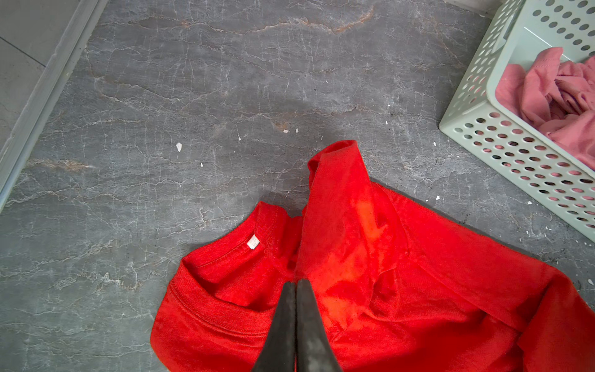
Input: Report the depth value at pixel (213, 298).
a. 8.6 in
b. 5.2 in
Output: a
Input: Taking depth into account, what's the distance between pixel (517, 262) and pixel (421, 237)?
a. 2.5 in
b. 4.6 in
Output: b
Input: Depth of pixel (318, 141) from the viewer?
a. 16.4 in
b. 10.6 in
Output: b
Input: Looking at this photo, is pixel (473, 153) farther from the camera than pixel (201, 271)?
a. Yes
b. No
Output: a
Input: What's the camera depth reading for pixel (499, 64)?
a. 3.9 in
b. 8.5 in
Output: b
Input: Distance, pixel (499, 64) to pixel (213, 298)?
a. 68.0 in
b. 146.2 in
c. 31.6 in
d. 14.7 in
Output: d
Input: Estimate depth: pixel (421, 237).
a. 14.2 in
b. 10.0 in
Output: b
